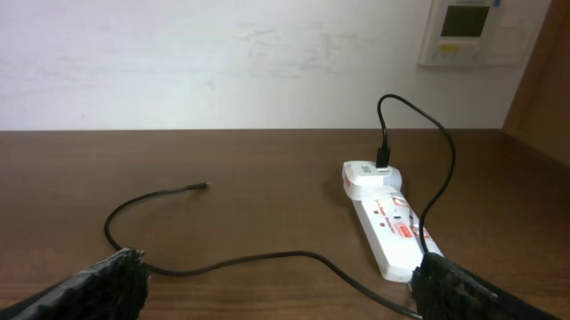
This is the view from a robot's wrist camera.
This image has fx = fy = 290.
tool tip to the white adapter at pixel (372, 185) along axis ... 24.3cm.
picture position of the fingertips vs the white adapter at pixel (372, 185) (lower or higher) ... Lower.
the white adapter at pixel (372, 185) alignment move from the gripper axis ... Right 11.1cm, then down 10.8cm.
